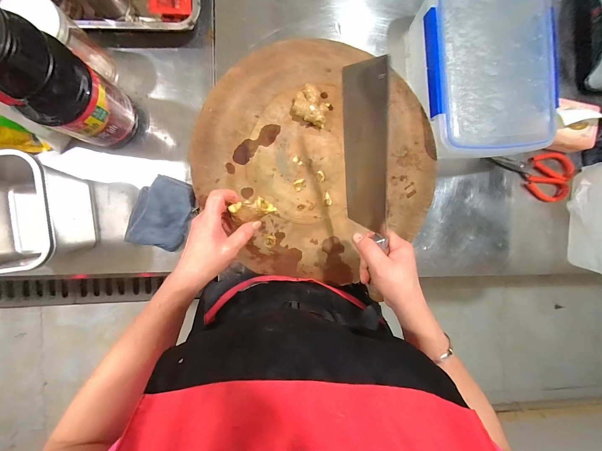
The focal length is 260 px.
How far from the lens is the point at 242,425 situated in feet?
0.558

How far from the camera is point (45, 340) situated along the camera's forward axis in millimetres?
1212

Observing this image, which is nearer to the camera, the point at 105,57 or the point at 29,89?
the point at 29,89

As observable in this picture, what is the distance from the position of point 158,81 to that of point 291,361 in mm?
553

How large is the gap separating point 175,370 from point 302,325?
4.59 inches

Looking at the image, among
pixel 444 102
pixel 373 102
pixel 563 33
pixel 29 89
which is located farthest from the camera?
pixel 563 33

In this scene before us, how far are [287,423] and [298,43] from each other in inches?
19.82

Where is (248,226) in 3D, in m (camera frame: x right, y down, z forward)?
(-0.073, 0.001, 0.357)

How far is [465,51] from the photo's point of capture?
1.347 feet

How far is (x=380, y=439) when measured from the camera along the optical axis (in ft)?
0.562

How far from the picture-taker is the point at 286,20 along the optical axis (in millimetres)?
507

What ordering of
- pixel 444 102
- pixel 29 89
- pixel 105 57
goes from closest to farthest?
pixel 29 89
pixel 444 102
pixel 105 57

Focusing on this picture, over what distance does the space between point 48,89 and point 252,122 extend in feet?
0.862

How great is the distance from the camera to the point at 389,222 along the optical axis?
0.463m

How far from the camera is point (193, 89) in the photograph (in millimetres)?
501

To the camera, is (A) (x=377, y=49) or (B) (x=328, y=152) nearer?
(B) (x=328, y=152)

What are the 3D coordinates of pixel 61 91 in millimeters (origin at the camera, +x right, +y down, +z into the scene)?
(-318, -178, 338)

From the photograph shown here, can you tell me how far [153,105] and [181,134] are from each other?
7.1 cm

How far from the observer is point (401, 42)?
1.723ft

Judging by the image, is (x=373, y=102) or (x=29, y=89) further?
(x=29, y=89)

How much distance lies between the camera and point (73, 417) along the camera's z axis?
270mm

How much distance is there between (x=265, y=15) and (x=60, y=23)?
332 mm

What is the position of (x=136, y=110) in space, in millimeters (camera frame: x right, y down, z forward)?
(-320, -225, 495)
